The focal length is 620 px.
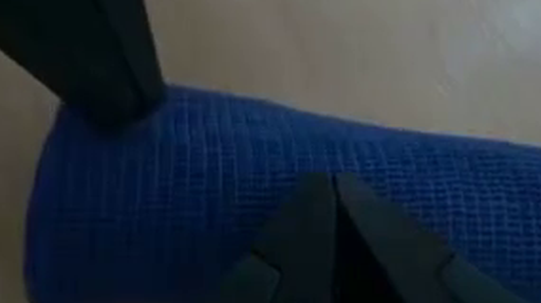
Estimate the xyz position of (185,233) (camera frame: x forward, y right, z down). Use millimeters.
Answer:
(106, -15, 14)

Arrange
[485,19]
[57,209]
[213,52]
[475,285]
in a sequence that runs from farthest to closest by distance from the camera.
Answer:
[485,19] → [213,52] → [57,209] → [475,285]

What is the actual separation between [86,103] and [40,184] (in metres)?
0.018

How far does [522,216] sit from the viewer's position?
0.115 m

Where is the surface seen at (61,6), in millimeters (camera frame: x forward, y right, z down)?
(90, -31, -22)

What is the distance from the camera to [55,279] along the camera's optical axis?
10.9cm

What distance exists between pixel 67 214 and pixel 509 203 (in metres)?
0.079

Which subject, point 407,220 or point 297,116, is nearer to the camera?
point 407,220

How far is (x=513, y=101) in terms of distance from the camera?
0.179m

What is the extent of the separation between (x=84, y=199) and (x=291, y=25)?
0.317 ft

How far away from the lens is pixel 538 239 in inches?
4.48

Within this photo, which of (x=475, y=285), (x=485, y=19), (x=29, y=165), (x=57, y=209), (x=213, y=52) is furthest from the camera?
(x=485, y=19)

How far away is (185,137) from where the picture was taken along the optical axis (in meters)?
0.111

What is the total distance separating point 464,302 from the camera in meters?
0.064

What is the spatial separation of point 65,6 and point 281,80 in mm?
87

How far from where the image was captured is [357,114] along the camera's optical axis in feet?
0.554

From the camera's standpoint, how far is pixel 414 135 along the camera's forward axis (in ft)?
0.406

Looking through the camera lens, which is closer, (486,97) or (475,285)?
(475,285)

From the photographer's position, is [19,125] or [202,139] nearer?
[202,139]

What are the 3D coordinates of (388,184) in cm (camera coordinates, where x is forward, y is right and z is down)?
(11.2, 2.1, 0.6)

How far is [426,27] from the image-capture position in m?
0.191
